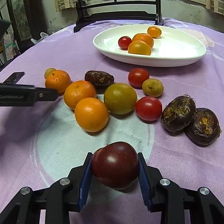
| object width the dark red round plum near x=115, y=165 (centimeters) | 3.6 |
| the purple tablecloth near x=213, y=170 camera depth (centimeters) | 10.9 |
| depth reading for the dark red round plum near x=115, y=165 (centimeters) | 9.2 |
